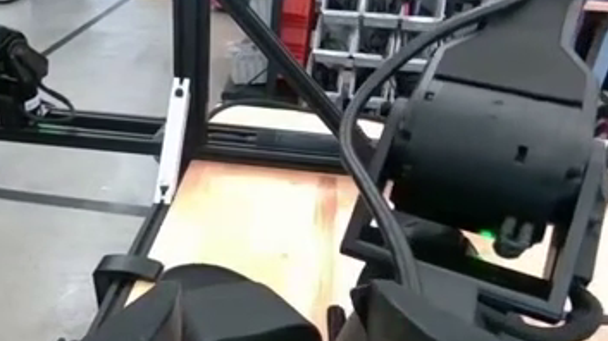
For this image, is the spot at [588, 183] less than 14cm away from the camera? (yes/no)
No.

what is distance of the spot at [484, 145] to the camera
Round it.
21cm.

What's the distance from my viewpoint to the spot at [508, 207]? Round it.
21cm.

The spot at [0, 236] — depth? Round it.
168cm.

